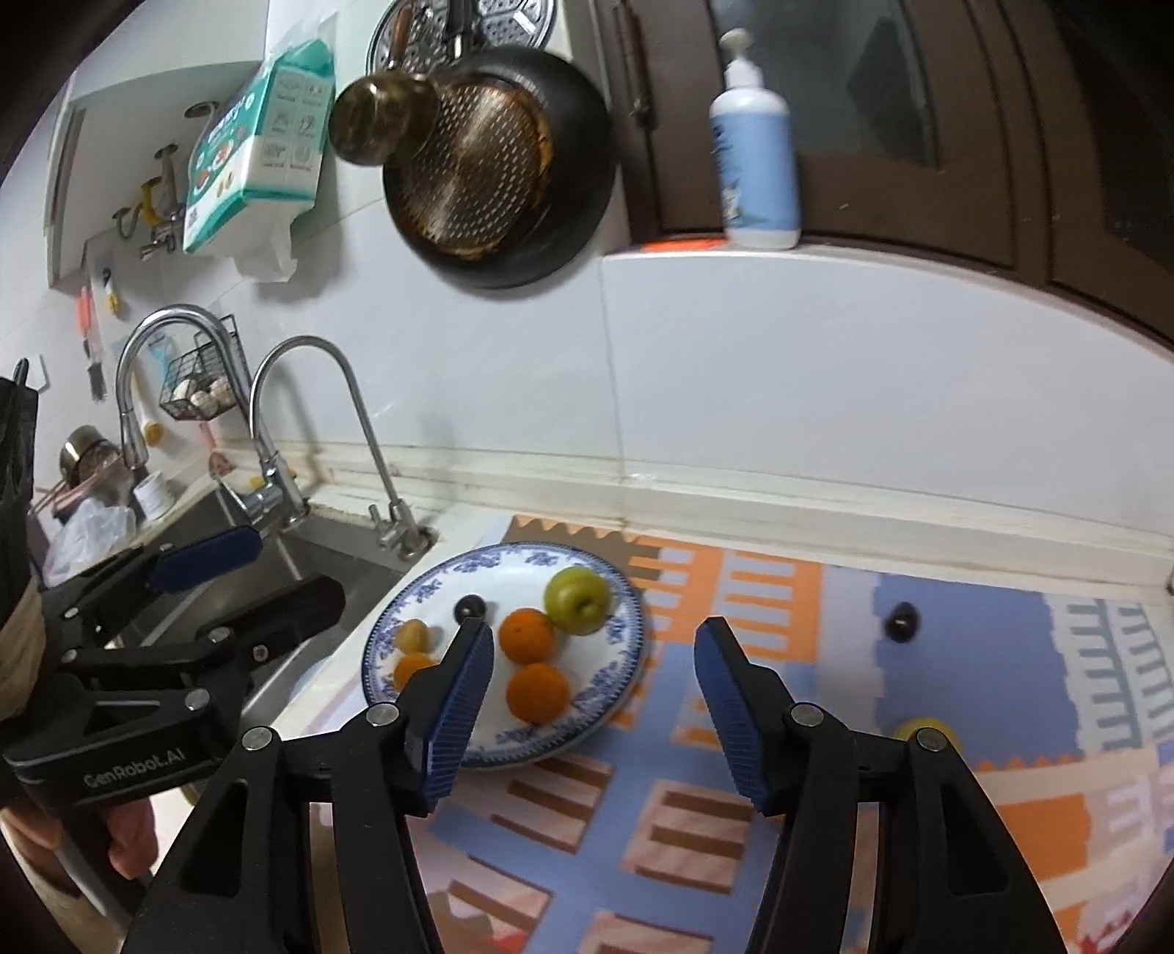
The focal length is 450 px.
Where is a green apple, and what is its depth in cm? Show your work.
Position in the image: (577, 599)
Edge pixels: (553, 576), (602, 626)
Span in the image = sqrt((602 - 553)^2 + (626 - 576)^2) = 70 px
Physical span: about 5.1 cm
Distance = focal length * physical span / span in the image = 450 * 5.1 / 70 = 32.8 cm
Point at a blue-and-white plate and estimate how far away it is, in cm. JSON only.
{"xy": [412, 610], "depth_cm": 35.8}
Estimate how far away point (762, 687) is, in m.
0.086
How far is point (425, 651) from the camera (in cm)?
32.3
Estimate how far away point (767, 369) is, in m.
0.324
